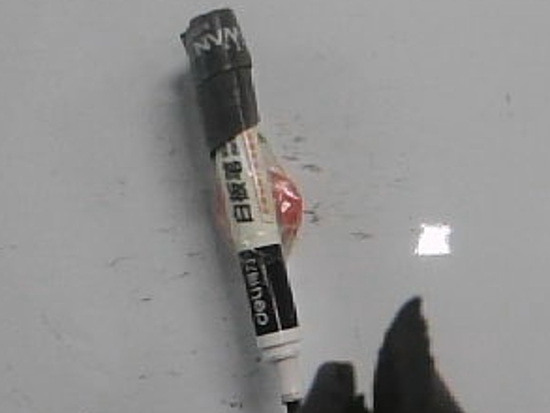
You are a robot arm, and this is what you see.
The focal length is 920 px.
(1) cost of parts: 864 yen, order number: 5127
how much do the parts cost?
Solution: the parts cost 864 yen.
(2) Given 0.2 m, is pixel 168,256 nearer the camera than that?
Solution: no
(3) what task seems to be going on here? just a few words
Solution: probably reaching to pick up a marker
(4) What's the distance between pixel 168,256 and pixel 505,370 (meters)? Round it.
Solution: 0.13 m
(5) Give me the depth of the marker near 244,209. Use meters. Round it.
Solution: 0.30 m
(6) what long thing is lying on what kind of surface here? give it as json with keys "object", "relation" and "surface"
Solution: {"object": "marker", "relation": "on", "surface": "smudged pale surface"}
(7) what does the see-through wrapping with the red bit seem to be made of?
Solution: it looks like thin clear plastic.
